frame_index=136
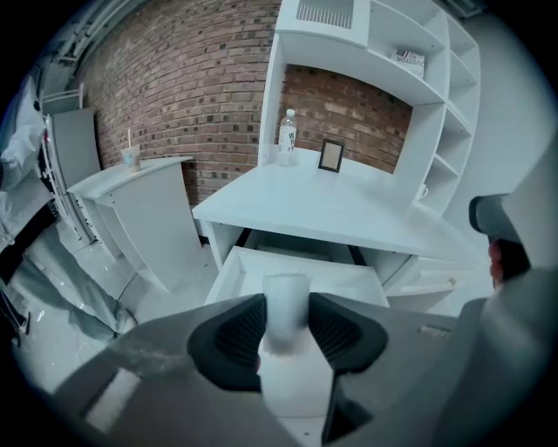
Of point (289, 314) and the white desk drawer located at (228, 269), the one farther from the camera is the white desk drawer located at (228, 269).
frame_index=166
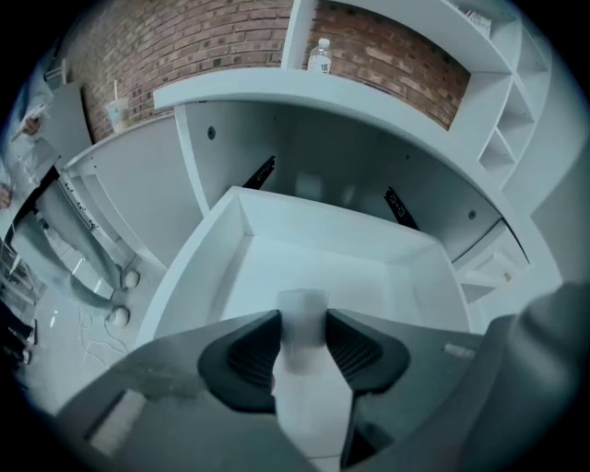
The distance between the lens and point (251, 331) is 7.1 cm.
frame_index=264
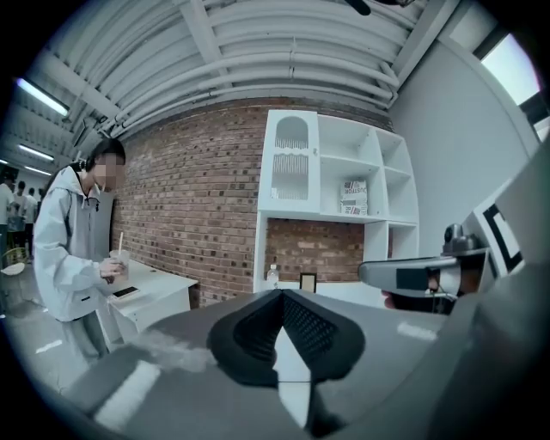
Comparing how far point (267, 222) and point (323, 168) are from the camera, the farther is point (267, 222).
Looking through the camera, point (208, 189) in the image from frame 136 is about 83.3 cm away.
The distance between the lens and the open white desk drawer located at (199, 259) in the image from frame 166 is 11.2 cm.
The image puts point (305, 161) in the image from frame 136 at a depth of 61.2 cm.
